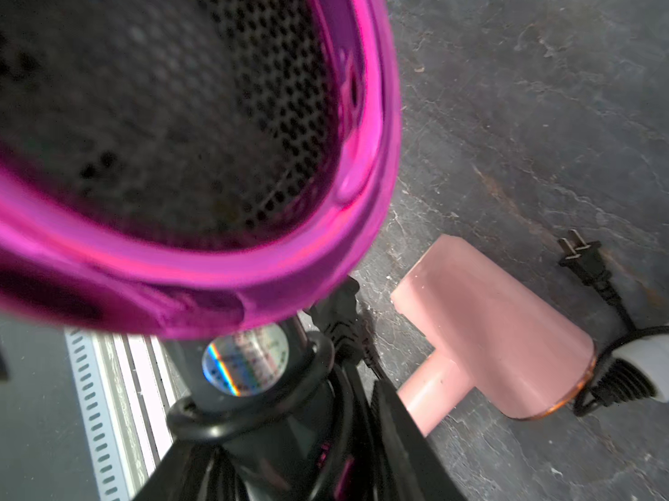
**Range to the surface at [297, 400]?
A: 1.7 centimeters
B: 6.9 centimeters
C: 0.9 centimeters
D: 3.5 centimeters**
B: 6.9 centimeters

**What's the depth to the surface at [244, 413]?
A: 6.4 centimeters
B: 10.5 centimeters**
A: 6.4 centimeters

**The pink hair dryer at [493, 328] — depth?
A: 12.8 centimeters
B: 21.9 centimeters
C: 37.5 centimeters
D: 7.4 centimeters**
B: 21.9 centimeters

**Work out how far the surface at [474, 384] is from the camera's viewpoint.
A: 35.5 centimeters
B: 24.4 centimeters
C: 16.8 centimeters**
B: 24.4 centimeters

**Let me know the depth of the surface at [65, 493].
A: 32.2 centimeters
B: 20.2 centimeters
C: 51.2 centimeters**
A: 32.2 centimeters

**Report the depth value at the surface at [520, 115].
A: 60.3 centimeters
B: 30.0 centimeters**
B: 30.0 centimeters

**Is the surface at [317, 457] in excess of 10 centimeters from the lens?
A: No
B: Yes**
A: No

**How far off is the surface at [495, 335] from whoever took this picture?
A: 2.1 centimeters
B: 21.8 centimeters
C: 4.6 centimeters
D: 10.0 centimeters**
B: 21.8 centimeters

